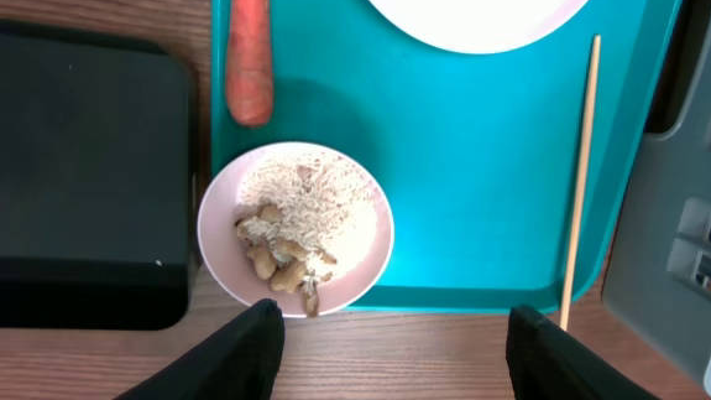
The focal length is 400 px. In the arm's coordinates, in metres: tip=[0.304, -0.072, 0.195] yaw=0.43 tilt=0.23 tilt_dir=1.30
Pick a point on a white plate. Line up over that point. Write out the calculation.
White plate: at (476, 3)
Going straight down, the gripper lands at: (353, 147)
Offset right in the image ~ 0.082 m
Offset up in the image ~ 0.097 m
Image right, in the arm's axes = (cos(yaw), sin(yaw)) = (cos(0.43), sin(0.43)) = (0.909, 0.417)
Image up, in the arm's axes = (-sin(yaw), cos(yaw)) = (-0.417, 0.909)
Move = offset right * image right + offset up * image up = 0.082 * (0.909, 0.417) + 0.097 * (-0.417, 0.909) = (0.034, 0.122) m
Target = tip + move = (0.304, -0.072) + (0.034, 0.122) = (0.338, 0.050) m
Distance to move = sqrt(0.034**2 + 0.122**2) = 0.127 m
Lined up before moving (within 0.02 m)? 0.127 >= 0.02, so no
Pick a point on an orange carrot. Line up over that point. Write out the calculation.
Orange carrot: at (249, 57)
Going straight down, the gripper lands at: (353, 147)
Offset right in the image ~ -0.062 m
Offset up in the image ~ 0.059 m
Image right, in the arm's axes = (cos(yaw), sin(yaw)) = (cos(0.43), sin(0.43)) = (0.909, 0.417)
Image up, in the arm's axes = (-sin(yaw), cos(yaw)) = (-0.417, 0.909)
Move = offset right * image right + offset up * image up = -0.062 * (0.909, 0.417) + 0.059 * (-0.417, 0.909) = (-0.081, 0.028) m
Target = tip + move = (0.304, -0.072) + (-0.081, 0.028) = (0.223, -0.044) m
Distance to move = sqrt((-0.081)**2 + 0.028**2) = 0.086 m
Lined up before moving (within 0.02 m)? 0.086 >= 0.02, so no
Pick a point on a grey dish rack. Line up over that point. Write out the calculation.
Grey dish rack: at (699, 274)
Going straight down, the gripper lands at: (353, 147)
Offset right in the image ~ 0.228 m
Offset up in the image ~ -0.076 m
Image right, in the arm's axes = (cos(yaw), sin(yaw)) = (cos(0.43), sin(0.43)) = (0.909, 0.417)
Image up, in the arm's axes = (-sin(yaw), cos(yaw)) = (-0.417, 0.909)
Move = offset right * image right + offset up * image up = 0.228 * (0.909, 0.417) + (-0.076) * (-0.417, 0.909) = (0.239, 0.026) m
Target = tip + move = (0.304, -0.072) + (0.239, 0.026) = (0.543, -0.046) m
Distance to move = sqrt(0.239**2 + 0.026**2) = 0.240 m
Lined up before moving (within 0.02 m)? 0.240 >= 0.02, so no
